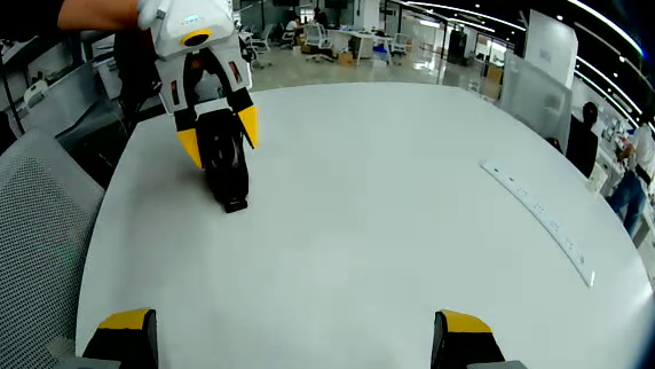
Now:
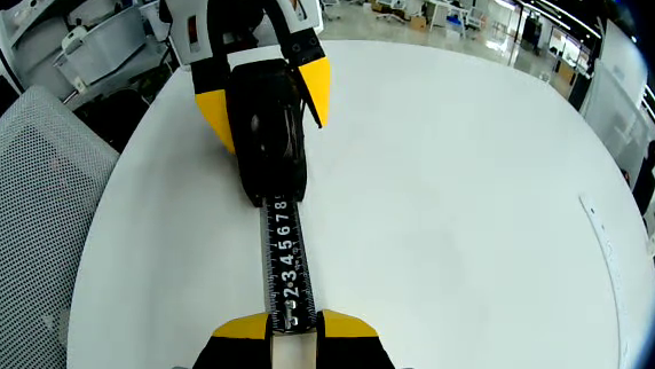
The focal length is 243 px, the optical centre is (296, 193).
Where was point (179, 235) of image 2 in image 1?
[168, 228]
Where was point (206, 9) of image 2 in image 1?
[182, 76]
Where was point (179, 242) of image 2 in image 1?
[169, 232]
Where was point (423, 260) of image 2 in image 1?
[334, 214]
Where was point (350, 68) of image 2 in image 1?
[277, 109]
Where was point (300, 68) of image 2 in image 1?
[239, 113]
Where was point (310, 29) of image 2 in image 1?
[244, 88]
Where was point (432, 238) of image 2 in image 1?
[339, 202]
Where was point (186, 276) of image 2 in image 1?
[177, 251]
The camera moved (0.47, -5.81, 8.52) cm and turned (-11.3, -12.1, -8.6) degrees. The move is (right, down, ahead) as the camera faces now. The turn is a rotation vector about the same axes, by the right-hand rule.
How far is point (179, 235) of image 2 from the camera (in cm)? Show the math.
Same point in image 1: (168, 228)
Lens distortion: too large to triangulate
Depth: about 16.2 cm
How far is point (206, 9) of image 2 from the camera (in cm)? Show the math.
Same point in image 1: (182, 76)
Lens distortion: too large to triangulate
Depth: about 11.6 cm
